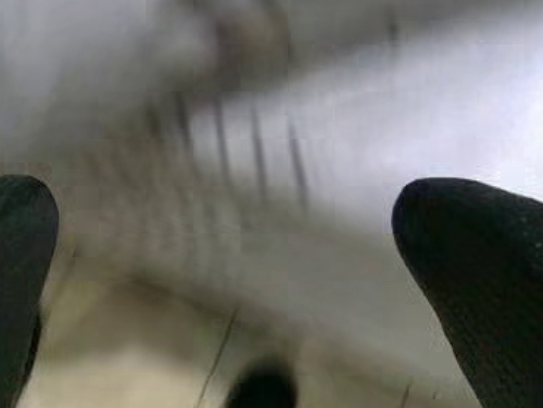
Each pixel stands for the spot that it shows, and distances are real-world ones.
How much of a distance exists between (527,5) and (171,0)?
11.5 cm

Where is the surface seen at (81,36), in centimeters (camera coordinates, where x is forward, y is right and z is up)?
(15.2, -5.1, 4.5)

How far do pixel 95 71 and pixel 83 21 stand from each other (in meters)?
0.01

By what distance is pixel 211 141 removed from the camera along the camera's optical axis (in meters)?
0.20

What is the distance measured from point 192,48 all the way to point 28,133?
0.06 m

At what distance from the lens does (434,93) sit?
0.20 m

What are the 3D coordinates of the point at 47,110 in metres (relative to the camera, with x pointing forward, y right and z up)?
(0.161, -0.063, 0.026)

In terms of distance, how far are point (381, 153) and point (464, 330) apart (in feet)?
0.39

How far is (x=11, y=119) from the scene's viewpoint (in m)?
0.17

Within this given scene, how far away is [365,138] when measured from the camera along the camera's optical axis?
20.5cm

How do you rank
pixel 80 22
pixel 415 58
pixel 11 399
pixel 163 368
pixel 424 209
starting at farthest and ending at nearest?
pixel 163 368 > pixel 415 58 > pixel 80 22 > pixel 424 209 > pixel 11 399

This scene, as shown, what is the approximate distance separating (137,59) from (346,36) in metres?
0.06

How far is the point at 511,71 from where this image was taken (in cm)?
20.5

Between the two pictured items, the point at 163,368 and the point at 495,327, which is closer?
the point at 495,327

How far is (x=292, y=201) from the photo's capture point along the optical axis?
0.710ft

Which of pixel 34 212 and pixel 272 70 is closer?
pixel 34 212

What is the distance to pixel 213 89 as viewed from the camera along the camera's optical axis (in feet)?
0.59

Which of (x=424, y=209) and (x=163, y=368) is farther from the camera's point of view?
(x=163, y=368)

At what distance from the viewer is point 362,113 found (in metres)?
0.20

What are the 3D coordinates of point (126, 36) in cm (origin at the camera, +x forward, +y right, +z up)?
(15.0, -3.8, 4.4)

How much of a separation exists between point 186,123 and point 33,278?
4.17 inches

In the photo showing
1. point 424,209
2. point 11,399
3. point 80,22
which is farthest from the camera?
point 80,22

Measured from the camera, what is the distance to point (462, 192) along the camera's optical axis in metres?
0.09
